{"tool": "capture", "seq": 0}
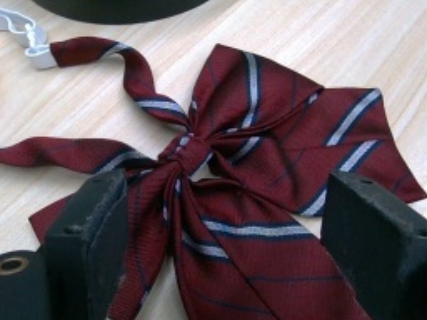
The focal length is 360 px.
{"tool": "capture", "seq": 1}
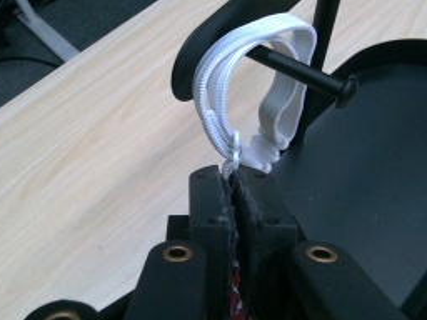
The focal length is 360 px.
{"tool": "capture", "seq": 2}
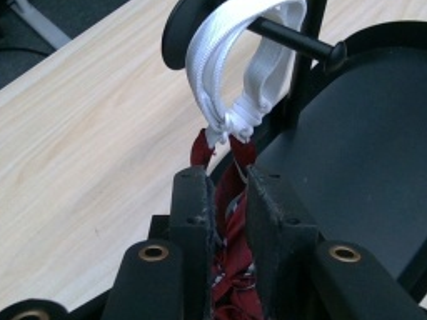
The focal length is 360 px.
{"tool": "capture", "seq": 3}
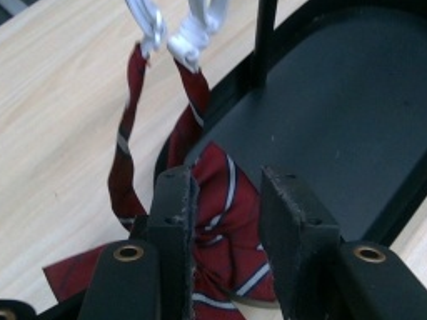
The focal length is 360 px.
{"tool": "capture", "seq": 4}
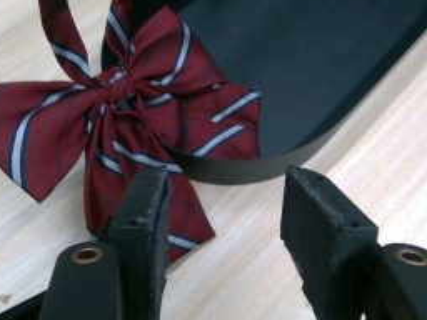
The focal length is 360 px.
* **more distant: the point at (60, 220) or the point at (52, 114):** The point at (60, 220)
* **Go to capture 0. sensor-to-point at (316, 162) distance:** 15.6 cm
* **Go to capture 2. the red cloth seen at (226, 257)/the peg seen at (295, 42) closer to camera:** The peg
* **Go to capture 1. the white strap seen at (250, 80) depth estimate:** 36.0 cm
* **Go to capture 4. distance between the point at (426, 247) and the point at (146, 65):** 17.8 cm
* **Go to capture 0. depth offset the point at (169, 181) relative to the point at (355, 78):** -5.2 cm
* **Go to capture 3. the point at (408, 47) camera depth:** 31.7 cm
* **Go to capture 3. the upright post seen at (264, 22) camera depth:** 24.4 cm
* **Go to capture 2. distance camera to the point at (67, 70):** 37.6 cm
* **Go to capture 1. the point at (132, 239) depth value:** 28.2 cm
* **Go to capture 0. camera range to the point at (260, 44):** 19.6 cm
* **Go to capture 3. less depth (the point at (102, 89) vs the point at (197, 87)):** The point at (197, 87)
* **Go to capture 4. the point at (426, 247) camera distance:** 19.7 cm
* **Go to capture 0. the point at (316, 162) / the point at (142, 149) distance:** 7.6 cm
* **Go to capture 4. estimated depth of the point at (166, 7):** 21.3 cm
